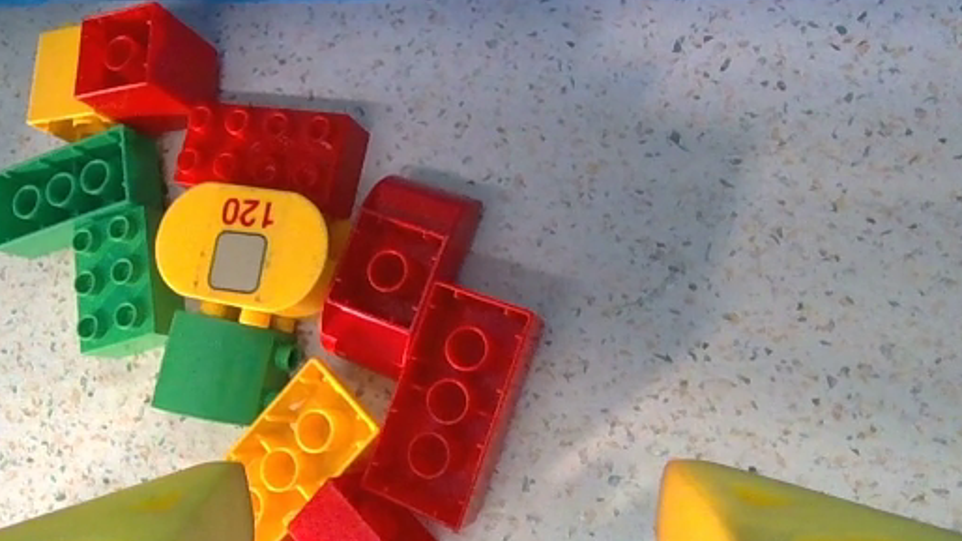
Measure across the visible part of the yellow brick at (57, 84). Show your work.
Actual size: about 4.1 cm
Endpoints: (41, 35), (75, 138)
Size in the image = sqrt((75 - 41)^2 + (138 - 35)^2) = 108 px
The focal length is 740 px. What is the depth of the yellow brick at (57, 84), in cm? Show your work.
Distance = focal length * actual size / size in the image = 740 * 4.1 / 108 = 28.1 cm
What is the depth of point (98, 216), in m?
0.264
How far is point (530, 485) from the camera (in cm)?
21.8
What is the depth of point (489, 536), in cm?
21.8
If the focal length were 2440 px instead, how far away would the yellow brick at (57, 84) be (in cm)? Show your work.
Distance = focal length * actual size / size in the image = 2440 * 4.1 / 108 = 92.6 cm
